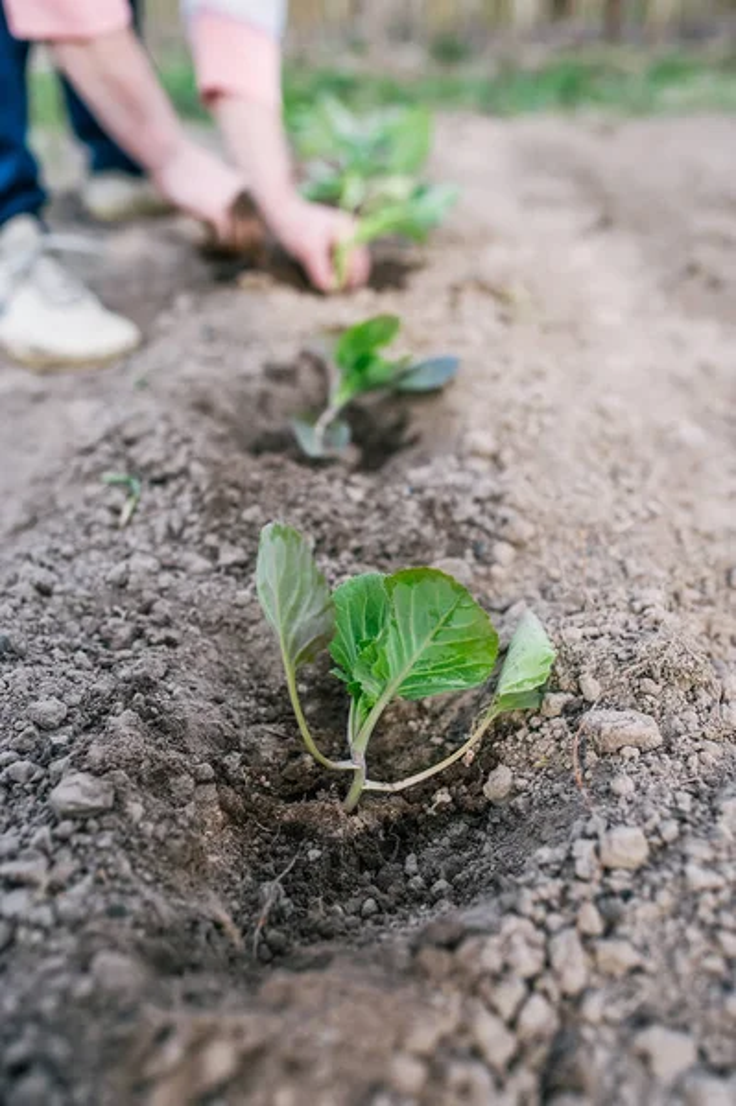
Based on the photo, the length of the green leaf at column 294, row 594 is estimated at 0.061 m.
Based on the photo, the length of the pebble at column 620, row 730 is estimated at 0.032 m.
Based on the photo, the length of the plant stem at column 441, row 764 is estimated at 0.071 m.
